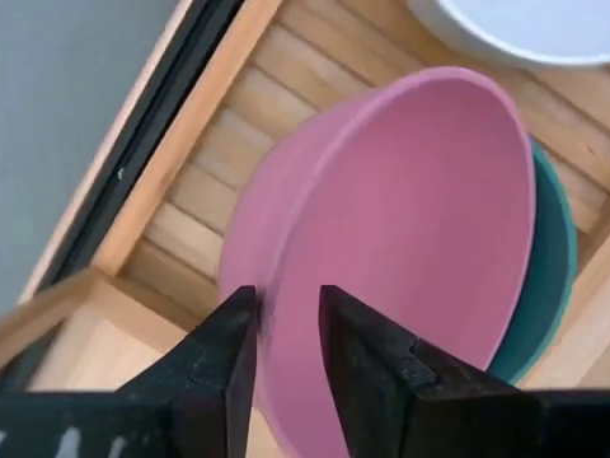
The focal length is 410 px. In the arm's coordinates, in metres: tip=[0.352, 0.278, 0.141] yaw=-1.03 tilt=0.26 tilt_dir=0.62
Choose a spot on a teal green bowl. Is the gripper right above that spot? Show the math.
Teal green bowl: pixel (552, 265)
Spot straight below the gripper: (288, 265)
Gap right in the image ≈ 0.120 m
Gap up in the image ≈ -0.003 m
Image right, in the arm's axes = (cos(yaw), sin(yaw)) = (cos(-1.03), sin(-1.03)) = (0.515, -0.857)
Image up, in the arm's axes = (-sin(yaw), cos(yaw)) = (0.857, 0.515)
Move = gap right * image right + gap up * image up = 0.120 * (0.515, -0.857) + (-0.003) * (0.857, 0.515) = (0.059, -0.104) m
Target = tip + move = (0.352, 0.278) + (0.059, -0.104) = (0.411, 0.174) m
Length of the move = sqrt(0.059^2 + (-0.104)^2) = 0.120 m
Lined up (within 0.02 m)? 0.120 >= 0.02, so no
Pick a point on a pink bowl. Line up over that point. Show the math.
Pink bowl: pixel (385, 210)
Spot straight below the gripper: (288, 265)
Gap right in the image ≈ 0.045 m
Gap up in the image ≈ 0.022 m
Image right, in the arm's axes = (cos(yaw), sin(yaw)) = (cos(-1.03), sin(-1.03)) = (0.515, -0.857)
Image up, in the arm's axes = (-sin(yaw), cos(yaw)) = (0.857, 0.515)
Move = gap right * image right + gap up * image up = 0.045 * (0.515, -0.857) + 0.022 * (0.857, 0.515) = (0.042, -0.027) m
Target = tip + move = (0.352, 0.278) + (0.042, -0.027) = (0.394, 0.251) m
Length of the move = sqrt(0.042^2 + (-0.027)^2) = 0.050 m
Lined up before the move (within 0.02 m)? 0.050 >= 0.02, so no
